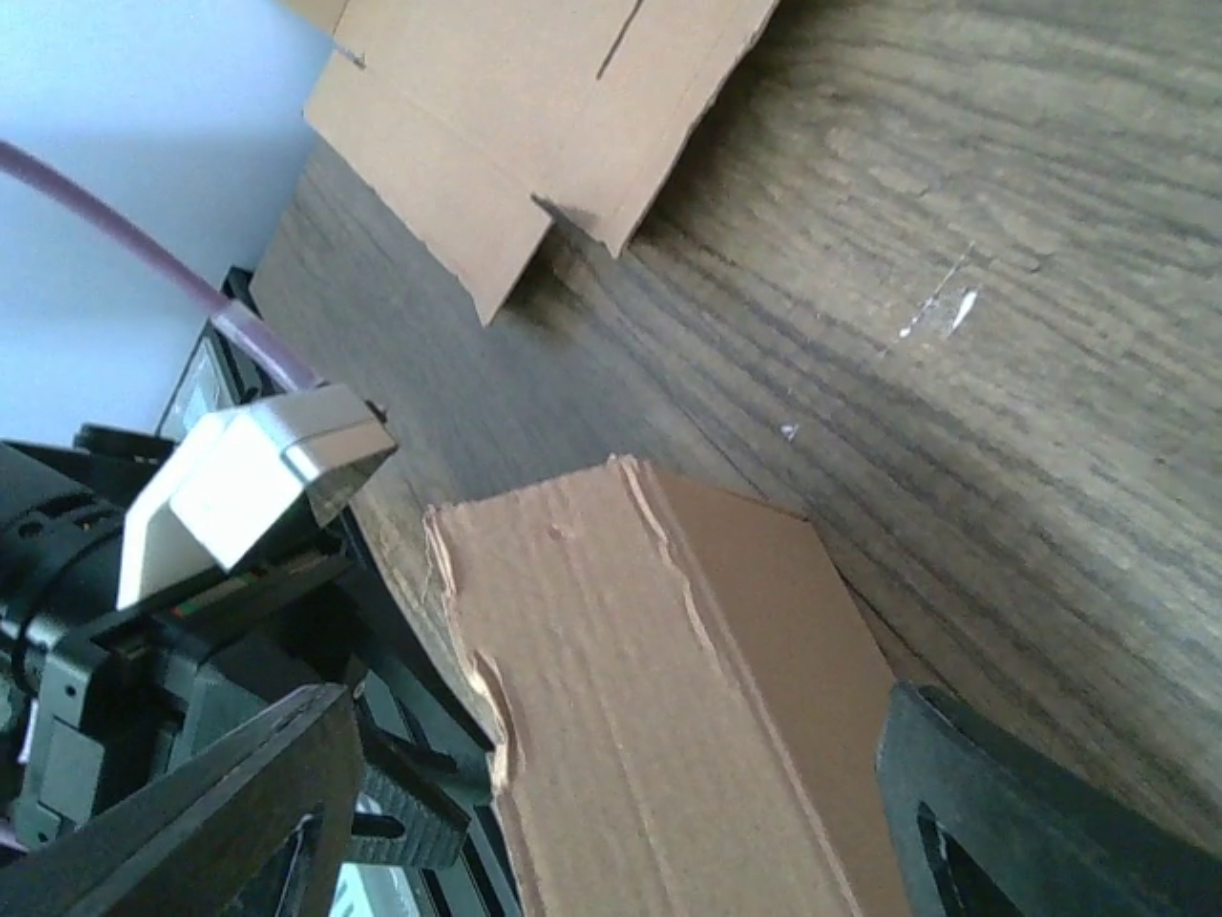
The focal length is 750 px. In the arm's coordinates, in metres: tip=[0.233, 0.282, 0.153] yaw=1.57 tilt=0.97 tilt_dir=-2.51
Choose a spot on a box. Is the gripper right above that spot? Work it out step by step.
Box: pixel (669, 709)
Going straight down, the gripper lands at: (967, 702)
Offset right in the picture ≈ -0.021 m
Offset up in the picture ≈ 0.001 m
Picture right, in the arm's axes = (cos(yaw), sin(yaw)) = (cos(1.57), sin(1.57)) = (0.001, 1.000)
Picture up, in the arm's axes = (-sin(yaw), cos(yaw)) = (-1.000, 0.001)
Move = offset right * picture right + offset up * picture up = -0.021 * (0.001, 1.000) + 0.001 * (-1.000, 0.001) = (-0.001, -0.021) m
New position = tip + move = (0.233, 0.282) + (-0.001, -0.021) = (0.232, 0.261) m
Distance to move = sqrt((-0.001)^2 + (-0.021)^2) = 0.021 m
Lined up (within 0.02 m)? 0.021 >= 0.02, so no
